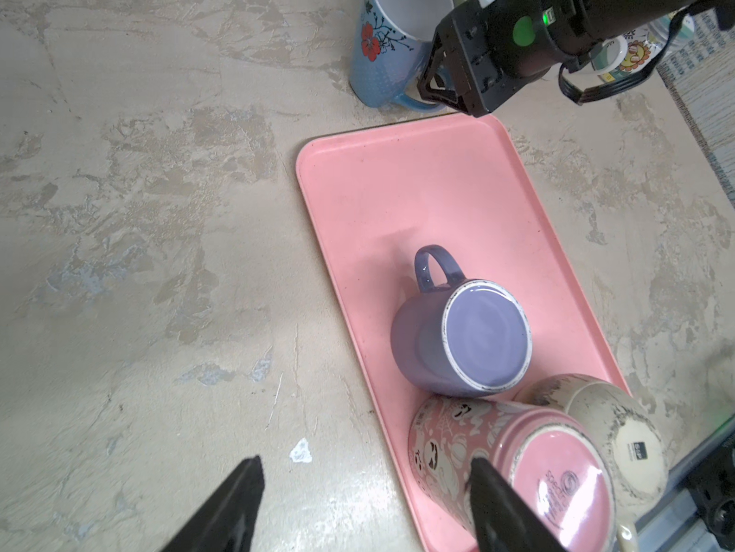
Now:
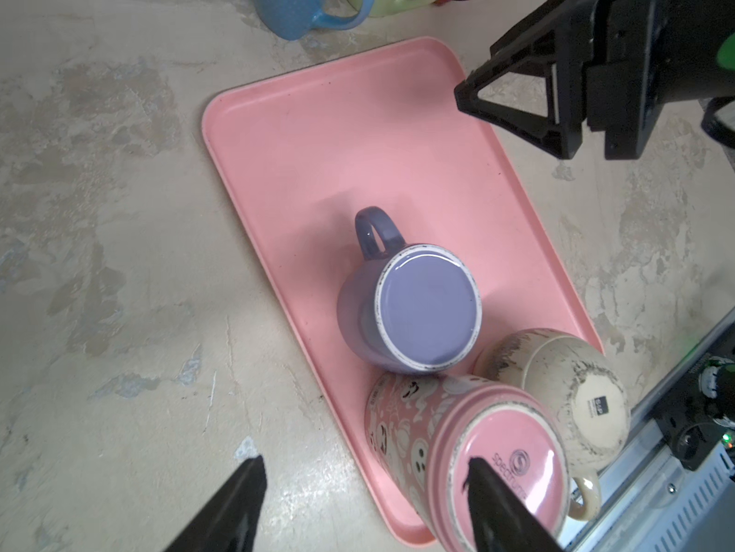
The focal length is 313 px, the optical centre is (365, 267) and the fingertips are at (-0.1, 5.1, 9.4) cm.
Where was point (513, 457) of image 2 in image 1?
[563, 477]
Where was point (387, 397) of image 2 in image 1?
[436, 417]
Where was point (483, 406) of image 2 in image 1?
[539, 424]
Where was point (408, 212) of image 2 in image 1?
[459, 255]
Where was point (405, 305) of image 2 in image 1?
[468, 329]
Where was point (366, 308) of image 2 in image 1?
[426, 329]
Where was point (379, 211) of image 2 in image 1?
[441, 249]
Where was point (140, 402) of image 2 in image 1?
[217, 391]
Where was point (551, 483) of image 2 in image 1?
[596, 506]
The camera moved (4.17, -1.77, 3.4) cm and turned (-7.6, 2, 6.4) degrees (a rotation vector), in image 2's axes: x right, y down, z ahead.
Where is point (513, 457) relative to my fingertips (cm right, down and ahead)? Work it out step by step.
Match in image 1: (563, 477)
Lens distortion: small
With the camera's turn undone = (563, 477) rotated by (7.6, -2, -6.4) degrees = (553, 398)
Parallax in y = 398 - 457 = -59 px
Pixels from centre = 398 - 267 = 131 px
Depth = (focal length × move down - pixels from centre × move ahead) / parallax = (313 × (-1.77) - 131 × 3.4) / (-59) = (-554.01 - 445.4) / (-59) = -999.41 / (-59) = 16.9 cm
Right of the camera ≈ 8.0 cm
Down from the camera ≈ 9.7 cm
From the fingertips = (right, down, depth) - fingertips = (8.0, 9.7, 16.9) - (-0.1, 5.1, 9.4) = (8.1, 4.6, 7.5) cm
Between the fingers? no
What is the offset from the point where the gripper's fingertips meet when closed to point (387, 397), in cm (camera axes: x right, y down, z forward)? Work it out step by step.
Match in image 1: (436, 417)
Lens distortion: small
With the camera's turn undone = (436, 417) rotated by (7.6, -2, -6.4) degrees = (434, 360)
Parallax in x = 434 - 387 = 47 px
Pixels from centre = 434 - 365 = 69 px
Depth = (focal length × move right - pixels from centre × move ahead) / parallax = (313 × 4.17 - 69 × 3.4) / 47 = (1305.21 - 234.6) / 47 = 1070.61 / 47 = 22.8 cm
Right of the camera ≈ 1.7 cm
Down from the camera ≈ 8.9 cm
From the fingertips = (right, down, depth) - fingertips = (1.7, 8.9, 22.8) - (-0.1, 5.1, 9.4) = (1.8, 3.8, 13.4) cm
Between the fingers? no
